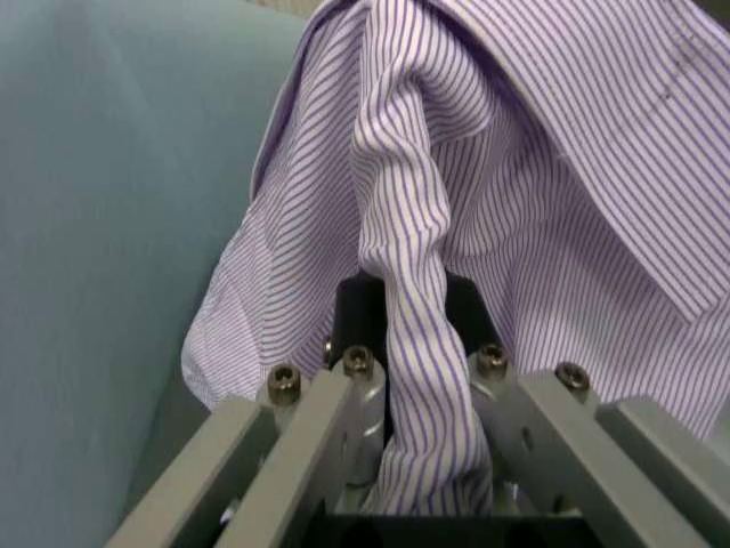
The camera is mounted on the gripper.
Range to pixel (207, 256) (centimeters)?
approximately 66.2 cm
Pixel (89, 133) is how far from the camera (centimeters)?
approximately 46.7 cm
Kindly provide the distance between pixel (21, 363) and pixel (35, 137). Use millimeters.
approximately 186 mm
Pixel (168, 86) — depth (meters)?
approximately 0.534 m
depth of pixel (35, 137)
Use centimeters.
approximately 40.8 cm
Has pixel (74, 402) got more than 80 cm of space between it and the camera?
no
